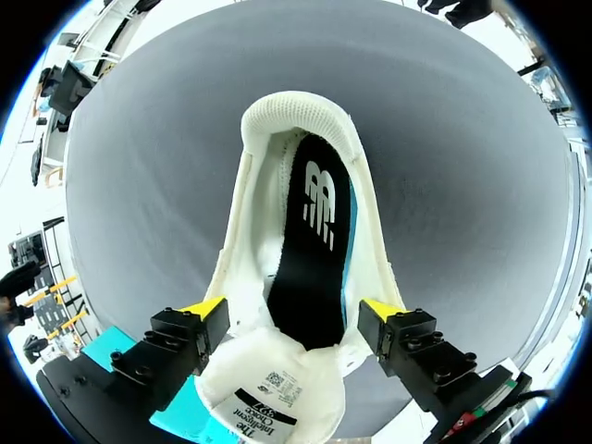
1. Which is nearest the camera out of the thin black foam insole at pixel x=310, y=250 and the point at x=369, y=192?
the point at x=369, y=192
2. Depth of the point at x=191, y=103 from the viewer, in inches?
The depth is 6.9 inches.
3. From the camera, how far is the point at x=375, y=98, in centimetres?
Close to 15.0 centimetres.
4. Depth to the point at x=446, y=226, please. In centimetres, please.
That's 16.4 centimetres.
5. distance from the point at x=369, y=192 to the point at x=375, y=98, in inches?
About 5.2 inches, straight-line.
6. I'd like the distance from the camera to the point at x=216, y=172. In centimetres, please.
18.7 centimetres from the camera.
